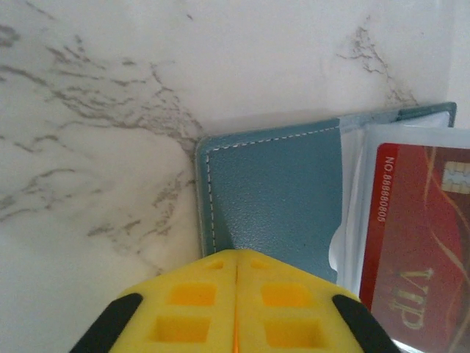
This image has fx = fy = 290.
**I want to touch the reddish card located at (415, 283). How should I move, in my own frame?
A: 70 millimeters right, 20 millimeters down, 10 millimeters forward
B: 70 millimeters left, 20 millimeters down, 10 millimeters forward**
A

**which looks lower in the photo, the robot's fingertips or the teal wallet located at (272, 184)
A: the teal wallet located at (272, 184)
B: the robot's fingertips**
B

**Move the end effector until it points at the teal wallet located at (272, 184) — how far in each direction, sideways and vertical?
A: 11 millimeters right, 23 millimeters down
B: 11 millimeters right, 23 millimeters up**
B

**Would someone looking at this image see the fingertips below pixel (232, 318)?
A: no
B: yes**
A

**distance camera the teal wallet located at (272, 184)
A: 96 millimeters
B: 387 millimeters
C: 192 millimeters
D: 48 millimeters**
A

